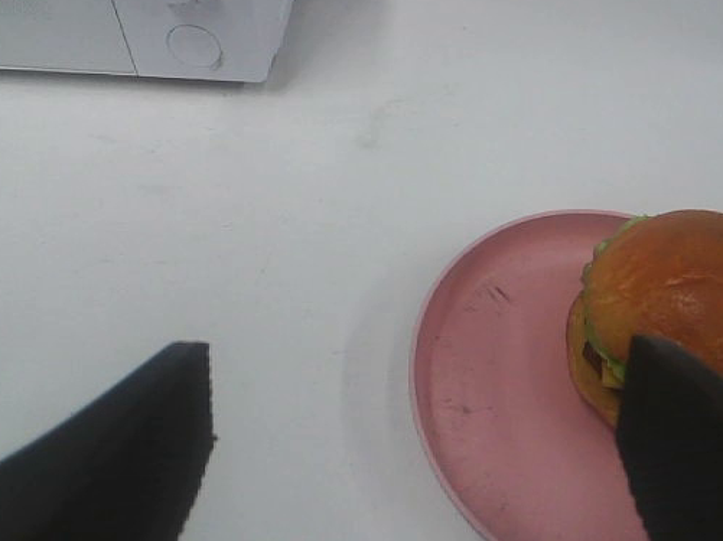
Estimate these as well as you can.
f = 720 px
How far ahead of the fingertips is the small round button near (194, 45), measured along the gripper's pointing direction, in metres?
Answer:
Approx. 0.404 metres
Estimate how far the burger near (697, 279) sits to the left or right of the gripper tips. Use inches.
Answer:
4.5 inches to the right
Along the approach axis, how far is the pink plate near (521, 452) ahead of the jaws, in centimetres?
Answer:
Approx. 18.1 centimetres
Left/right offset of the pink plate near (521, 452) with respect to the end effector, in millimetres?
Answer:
54 millimetres to the right
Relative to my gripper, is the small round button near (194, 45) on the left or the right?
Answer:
Left
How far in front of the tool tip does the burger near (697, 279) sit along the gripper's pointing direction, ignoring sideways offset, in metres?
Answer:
Approx. 0.156 metres
